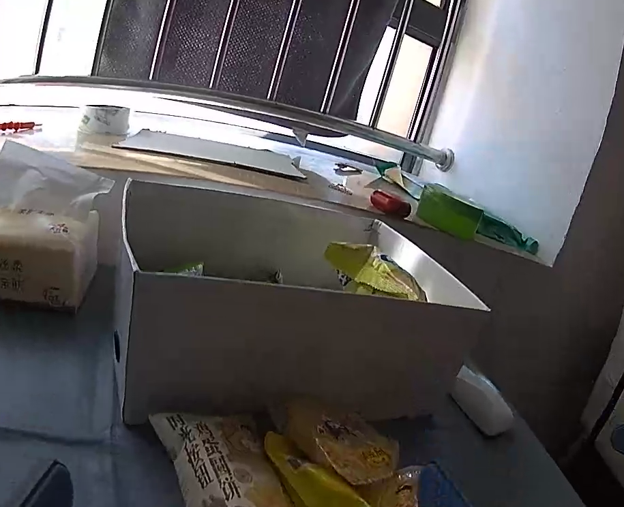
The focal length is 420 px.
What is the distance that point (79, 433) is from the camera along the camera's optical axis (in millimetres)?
227

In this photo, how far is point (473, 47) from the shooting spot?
3.243ft

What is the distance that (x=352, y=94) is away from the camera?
3.134 feet

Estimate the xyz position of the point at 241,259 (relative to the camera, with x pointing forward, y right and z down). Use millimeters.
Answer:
(452, -76, 6)

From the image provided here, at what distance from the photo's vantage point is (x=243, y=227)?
440mm

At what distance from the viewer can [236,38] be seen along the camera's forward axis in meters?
0.807

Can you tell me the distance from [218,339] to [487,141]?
0.917 m

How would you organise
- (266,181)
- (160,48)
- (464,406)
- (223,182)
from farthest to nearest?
(160,48), (266,181), (223,182), (464,406)

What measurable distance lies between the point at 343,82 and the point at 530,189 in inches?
18.62

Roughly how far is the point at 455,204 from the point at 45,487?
599 millimetres

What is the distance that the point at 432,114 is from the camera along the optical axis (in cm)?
110.4

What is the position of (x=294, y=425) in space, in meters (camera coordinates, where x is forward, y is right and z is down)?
(0.243, -0.009, 0.105)

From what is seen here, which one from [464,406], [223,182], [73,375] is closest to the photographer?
[73,375]

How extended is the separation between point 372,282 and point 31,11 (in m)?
0.864

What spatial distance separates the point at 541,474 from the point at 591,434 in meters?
0.633

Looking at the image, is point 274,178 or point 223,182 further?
point 274,178

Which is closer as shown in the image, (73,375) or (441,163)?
(73,375)

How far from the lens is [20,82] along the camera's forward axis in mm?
662

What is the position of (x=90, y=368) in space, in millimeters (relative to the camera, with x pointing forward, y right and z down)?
(289, -174, 86)

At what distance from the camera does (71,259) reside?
0.325 metres

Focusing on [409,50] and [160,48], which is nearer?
[160,48]

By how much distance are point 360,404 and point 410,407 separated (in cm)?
6.1

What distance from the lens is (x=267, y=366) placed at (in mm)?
268
